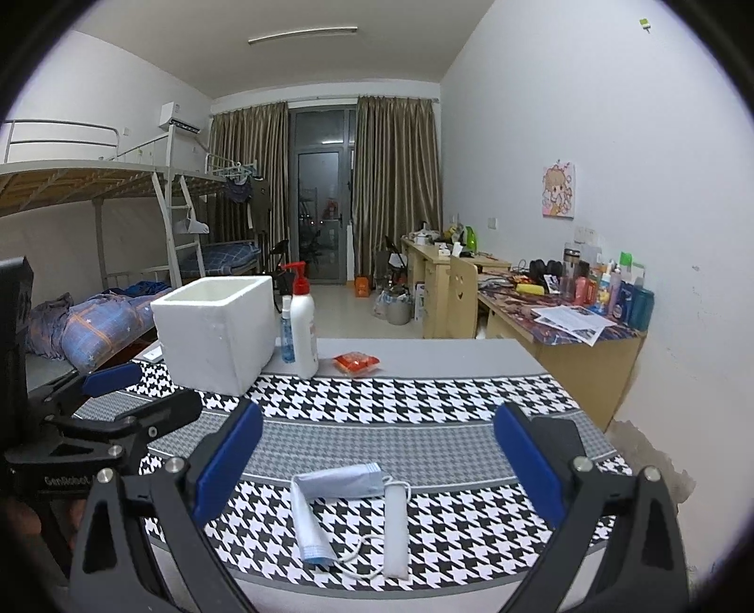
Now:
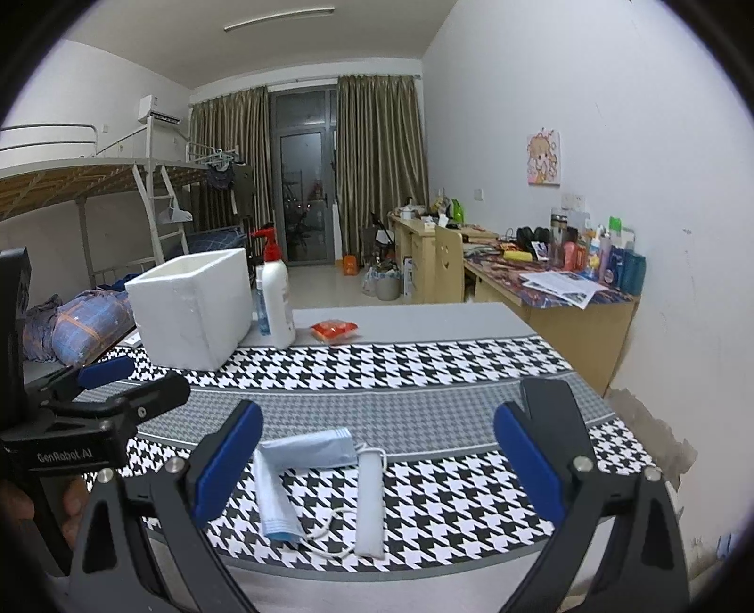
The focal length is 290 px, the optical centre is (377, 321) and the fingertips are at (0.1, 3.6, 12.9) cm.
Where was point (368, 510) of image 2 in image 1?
[394, 537]
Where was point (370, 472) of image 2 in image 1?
[396, 503]
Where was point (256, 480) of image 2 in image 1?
[292, 510]
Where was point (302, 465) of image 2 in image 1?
[332, 495]
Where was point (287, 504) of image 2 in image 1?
[320, 531]
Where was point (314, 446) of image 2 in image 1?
[346, 479]
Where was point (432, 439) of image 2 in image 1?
[450, 473]
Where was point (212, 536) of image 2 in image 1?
[245, 558]
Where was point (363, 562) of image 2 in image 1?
[389, 582]
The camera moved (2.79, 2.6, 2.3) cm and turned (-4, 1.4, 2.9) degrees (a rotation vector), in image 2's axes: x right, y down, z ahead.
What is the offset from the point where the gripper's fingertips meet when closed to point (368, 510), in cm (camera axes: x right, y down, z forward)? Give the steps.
Same point in image 1: (394, 537)
Lens distortion: too large to triangulate
Depth by eye ≈ 20.1 cm
Right of the camera ≈ -0.8 cm
Down from the camera ≈ 15.6 cm
Offset = (right, down, depth) − fingertips = (-0.8, 15.6, 20.1) − (0.1, 3.6, 12.9) = (-0.9, 12.0, 7.2) cm
Would closing now pinch that exact spot? no
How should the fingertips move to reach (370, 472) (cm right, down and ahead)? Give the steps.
Same point in image 1: (396, 503)
Lens distortion: too large to triangulate
Depth by eye ≈ 23.9 cm
Right of the camera ≈ -0.7 cm
Down from the camera ≈ 13.9 cm
Offset = (right, down, depth) − fingertips = (-0.7, 13.9, 23.9) − (0.1, 3.6, 12.9) = (-0.8, 10.3, 11.0) cm
Would closing now pinch that exact spot? no
